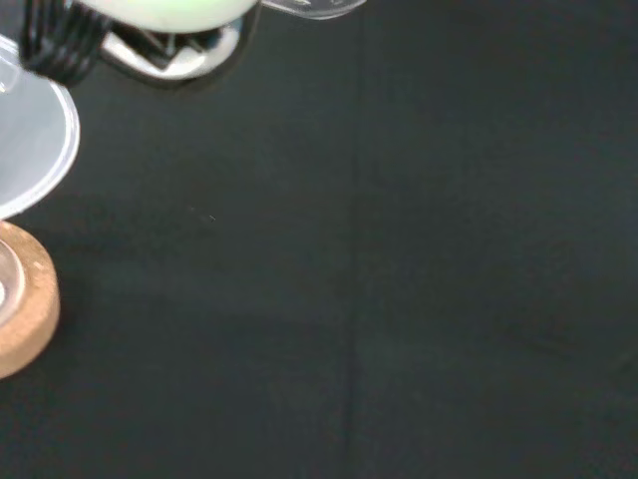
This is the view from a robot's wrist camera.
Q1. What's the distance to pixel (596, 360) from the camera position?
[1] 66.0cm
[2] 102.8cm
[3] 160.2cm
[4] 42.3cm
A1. 4

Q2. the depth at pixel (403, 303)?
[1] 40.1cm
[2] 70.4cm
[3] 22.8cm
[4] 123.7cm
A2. 1

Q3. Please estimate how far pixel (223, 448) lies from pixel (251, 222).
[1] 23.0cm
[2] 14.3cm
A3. 2

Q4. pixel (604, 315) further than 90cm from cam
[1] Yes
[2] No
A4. 2

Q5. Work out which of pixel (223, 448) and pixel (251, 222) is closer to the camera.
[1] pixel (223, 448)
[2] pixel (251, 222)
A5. 1

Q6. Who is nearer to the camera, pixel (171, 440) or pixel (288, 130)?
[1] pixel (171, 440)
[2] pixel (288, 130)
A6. 1

